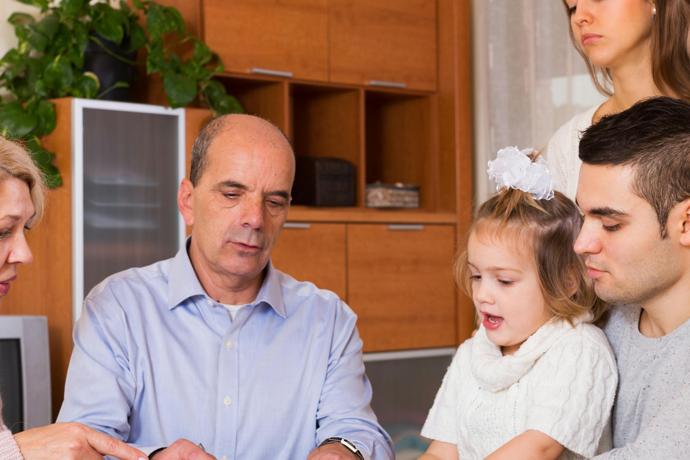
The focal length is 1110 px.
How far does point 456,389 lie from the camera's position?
1.96 m

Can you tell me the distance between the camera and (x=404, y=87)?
4600mm

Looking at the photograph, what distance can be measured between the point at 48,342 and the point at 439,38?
2153 millimetres

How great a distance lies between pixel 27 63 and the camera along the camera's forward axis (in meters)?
3.64

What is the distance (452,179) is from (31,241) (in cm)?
182

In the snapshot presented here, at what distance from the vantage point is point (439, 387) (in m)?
4.41

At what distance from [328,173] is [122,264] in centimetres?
93

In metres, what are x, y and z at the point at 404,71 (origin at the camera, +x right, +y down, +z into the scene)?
(0.24, -0.65, 4.61)

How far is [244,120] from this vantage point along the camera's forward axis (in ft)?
7.26

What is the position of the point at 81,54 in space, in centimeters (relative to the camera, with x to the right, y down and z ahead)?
(-87, -58, 365)

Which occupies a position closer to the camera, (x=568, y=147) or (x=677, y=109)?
(x=677, y=109)

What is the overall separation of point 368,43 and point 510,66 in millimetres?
636

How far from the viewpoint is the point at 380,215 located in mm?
4381

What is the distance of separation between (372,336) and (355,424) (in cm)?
227

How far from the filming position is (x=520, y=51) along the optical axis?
4664mm

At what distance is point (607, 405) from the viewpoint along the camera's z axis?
178cm

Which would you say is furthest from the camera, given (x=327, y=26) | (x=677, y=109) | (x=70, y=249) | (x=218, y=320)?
(x=327, y=26)

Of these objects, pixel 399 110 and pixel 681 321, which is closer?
pixel 681 321

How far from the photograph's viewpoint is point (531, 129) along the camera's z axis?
4.61m

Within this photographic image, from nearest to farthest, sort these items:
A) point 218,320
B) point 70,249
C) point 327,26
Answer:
point 218,320
point 70,249
point 327,26

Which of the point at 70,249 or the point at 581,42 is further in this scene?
the point at 70,249

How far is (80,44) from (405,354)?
1762 mm

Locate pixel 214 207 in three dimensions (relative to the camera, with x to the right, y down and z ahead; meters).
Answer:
(-0.25, -0.04, 2.16)
